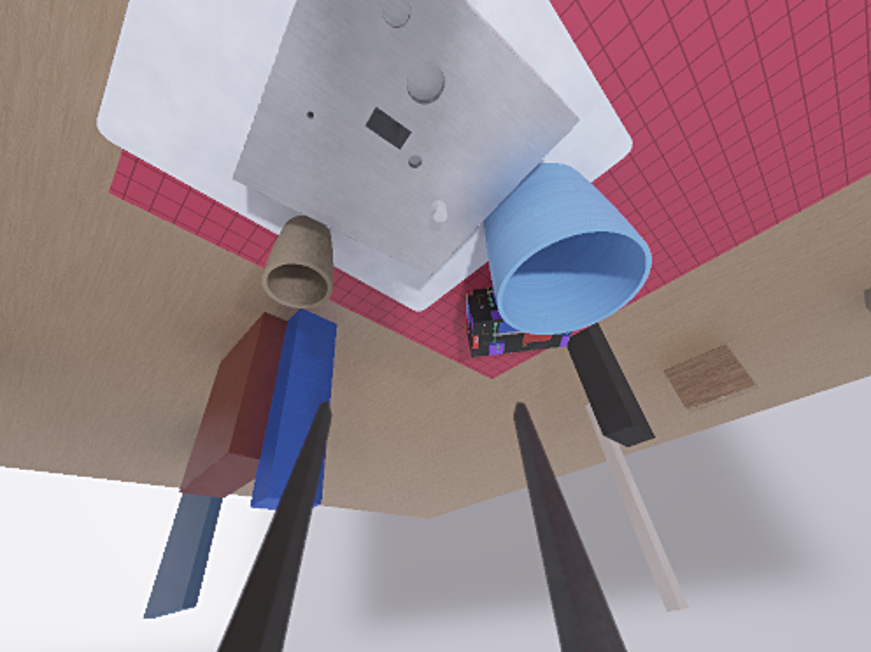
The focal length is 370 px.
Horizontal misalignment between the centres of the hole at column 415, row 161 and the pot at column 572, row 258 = 16.5 cm
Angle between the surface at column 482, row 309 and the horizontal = 90 deg
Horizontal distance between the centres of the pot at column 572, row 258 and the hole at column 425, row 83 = 19.6 cm
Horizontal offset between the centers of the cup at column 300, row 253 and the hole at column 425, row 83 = 20.6 cm
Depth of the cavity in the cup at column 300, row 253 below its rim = 7.9 cm
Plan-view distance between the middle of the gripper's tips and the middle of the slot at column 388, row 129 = 2.1 cm
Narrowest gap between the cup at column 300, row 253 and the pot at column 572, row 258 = 15.8 cm
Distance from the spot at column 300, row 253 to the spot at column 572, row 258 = 29.8 cm
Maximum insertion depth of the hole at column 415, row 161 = 0.6 cm
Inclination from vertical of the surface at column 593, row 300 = 3 deg
